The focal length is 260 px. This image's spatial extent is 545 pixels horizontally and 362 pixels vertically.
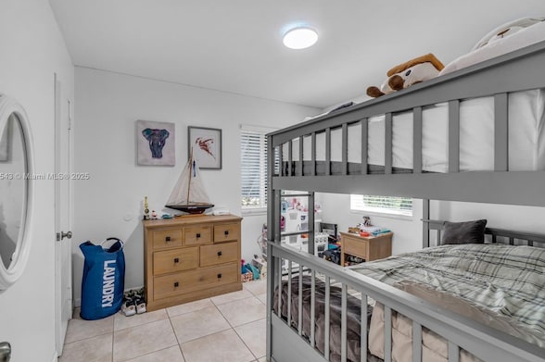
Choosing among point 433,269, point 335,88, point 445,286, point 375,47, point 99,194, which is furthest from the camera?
point 335,88

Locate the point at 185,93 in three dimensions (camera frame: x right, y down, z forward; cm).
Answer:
(-113, -114, 335)

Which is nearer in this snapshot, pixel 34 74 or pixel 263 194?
pixel 34 74

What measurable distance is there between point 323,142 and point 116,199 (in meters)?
2.59

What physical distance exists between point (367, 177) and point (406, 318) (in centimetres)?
59

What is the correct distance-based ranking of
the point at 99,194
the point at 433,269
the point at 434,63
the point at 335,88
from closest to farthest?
the point at 434,63 < the point at 433,269 < the point at 99,194 < the point at 335,88

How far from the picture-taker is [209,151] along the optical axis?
11.5 feet

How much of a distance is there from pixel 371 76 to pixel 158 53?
2.36 m

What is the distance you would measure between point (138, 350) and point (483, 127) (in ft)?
8.54

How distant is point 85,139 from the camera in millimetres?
2814

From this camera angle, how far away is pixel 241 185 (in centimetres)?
382

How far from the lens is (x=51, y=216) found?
1.79 meters

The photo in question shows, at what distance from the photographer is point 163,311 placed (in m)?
2.69

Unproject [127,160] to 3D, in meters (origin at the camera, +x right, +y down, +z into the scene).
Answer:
(-1.71, -0.24, 3.03)

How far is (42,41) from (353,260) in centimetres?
385

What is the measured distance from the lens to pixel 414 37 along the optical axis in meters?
2.26

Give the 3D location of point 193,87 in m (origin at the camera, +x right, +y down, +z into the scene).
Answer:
(-1.05, -1.24, 3.39)

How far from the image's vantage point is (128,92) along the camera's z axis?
3.01 meters

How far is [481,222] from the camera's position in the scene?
2.44 meters

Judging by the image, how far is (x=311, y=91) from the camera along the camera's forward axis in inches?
145

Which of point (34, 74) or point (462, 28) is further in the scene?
point (462, 28)

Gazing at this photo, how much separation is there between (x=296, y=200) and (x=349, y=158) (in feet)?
9.61

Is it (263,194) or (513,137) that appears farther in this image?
(263,194)
